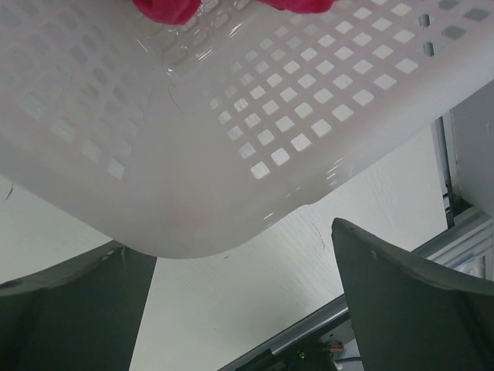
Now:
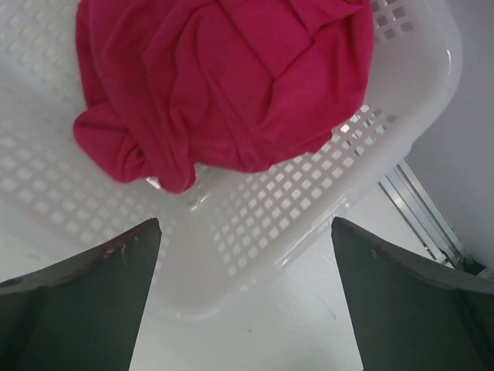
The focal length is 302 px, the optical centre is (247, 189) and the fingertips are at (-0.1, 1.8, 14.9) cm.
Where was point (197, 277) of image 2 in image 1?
[193, 177]
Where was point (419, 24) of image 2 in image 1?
out of view
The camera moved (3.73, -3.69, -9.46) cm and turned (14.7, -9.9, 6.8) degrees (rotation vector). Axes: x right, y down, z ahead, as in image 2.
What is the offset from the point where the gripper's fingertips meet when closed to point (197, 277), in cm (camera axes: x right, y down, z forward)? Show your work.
In image 1: (193, 177)
Lens distortion: small
With the camera's turn undone = (193, 177) rotated by (-14.7, 9.9, -6.8) degrees = (249, 259)
Disparity in x = 249 − 197 = 52 px
Pixels from centre = 249 − 247 = 2 px
Depth = (focal length × move right − pixels from centre × move ahead) ÷ disparity = (302 × 3.73 − 2 × (-9.46)) ÷ 52 = (1126.46 − (-18.92)) ÷ 52 = 1145.38 ÷ 52 = 22.0 cm
Right of the camera = (x − centre x) × depth ÷ focal length = (197 − 247) × 22.0 ÷ 302 = -3.6 cm
Down from the camera = (y − centre y) × depth ÷ focal length = (277 − 189) × 22.0 ÷ 302 = 6.4 cm
Offset = (right, down, depth) − fingertips = (-3.6, 6.4, 22.0) − (-0.1, 1.8, 14.9) = (-3.5, 4.6, 7.1) cm
If I closed now, would that point be between the fingertips? no
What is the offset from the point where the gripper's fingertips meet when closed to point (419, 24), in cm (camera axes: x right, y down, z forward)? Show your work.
In image 1: out of view, so can't triangulate
Depth by eye ≈ 17.7 cm
Right of the camera ≈ 10.2 cm
Down from the camera ≈ -9.8 cm
Offset = (right, down, depth) − fingertips = (10.2, -9.8, 17.7) − (-0.1, 1.8, 14.9) = (10.3, -11.6, 2.8) cm
If I closed now, would that point be between the fingertips? no
